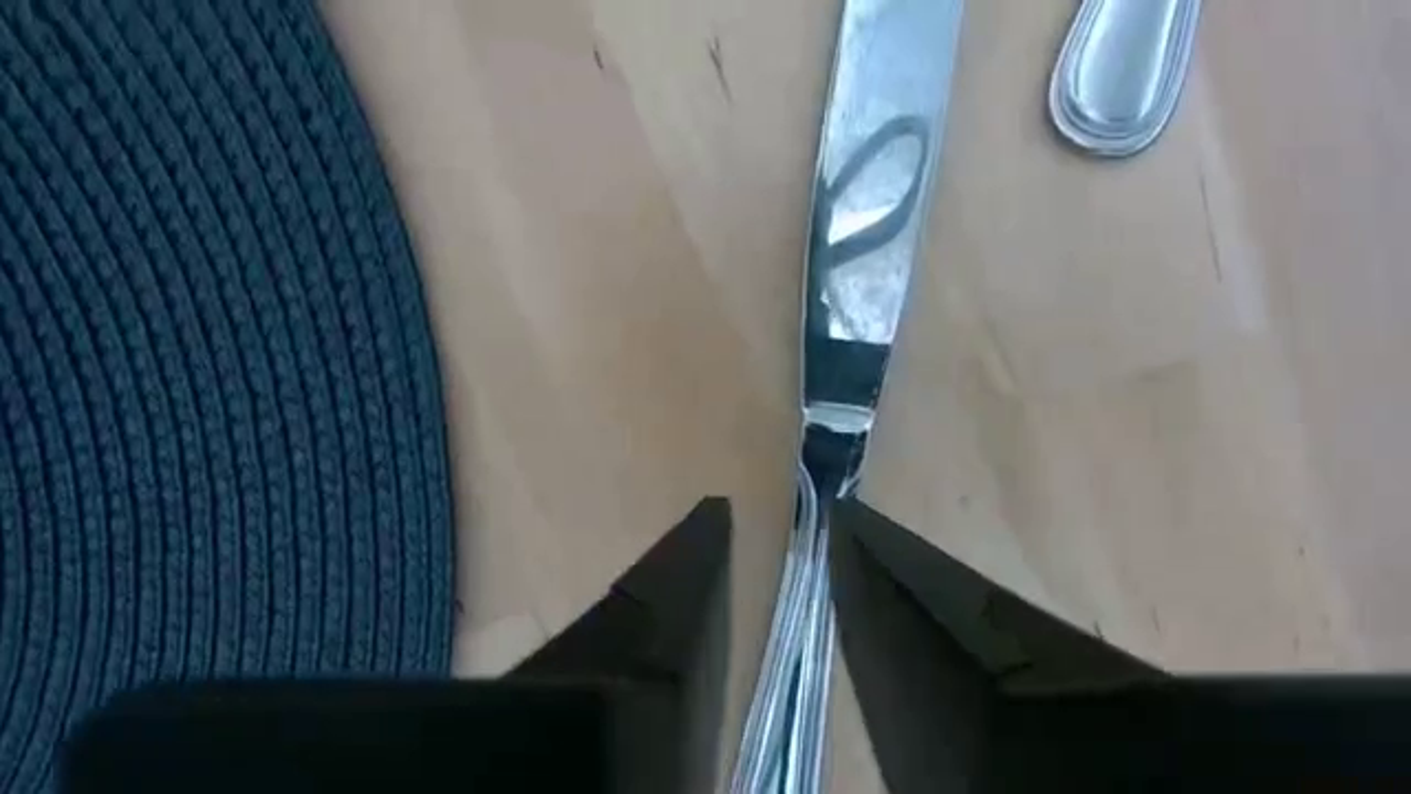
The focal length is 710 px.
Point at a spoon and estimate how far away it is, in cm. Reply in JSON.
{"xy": [1125, 67], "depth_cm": 11.2}
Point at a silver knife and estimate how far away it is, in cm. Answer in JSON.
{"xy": [865, 243], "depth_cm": 11.9}
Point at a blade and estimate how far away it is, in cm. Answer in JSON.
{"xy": [871, 201], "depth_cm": 11.8}
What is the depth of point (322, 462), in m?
0.128
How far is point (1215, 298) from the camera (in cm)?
12.0
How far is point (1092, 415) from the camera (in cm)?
12.4
